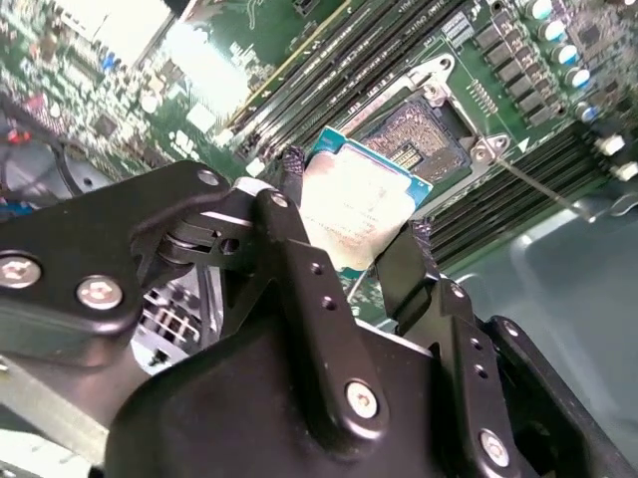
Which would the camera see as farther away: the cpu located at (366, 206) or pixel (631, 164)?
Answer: pixel (631, 164)
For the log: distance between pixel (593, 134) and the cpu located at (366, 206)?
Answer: approx. 140 mm
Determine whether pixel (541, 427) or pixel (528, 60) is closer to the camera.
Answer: pixel (541, 427)
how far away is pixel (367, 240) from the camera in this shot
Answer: approx. 153 mm
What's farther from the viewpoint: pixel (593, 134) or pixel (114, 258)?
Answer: pixel (593, 134)
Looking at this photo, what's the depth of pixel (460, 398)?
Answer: approx. 74 mm
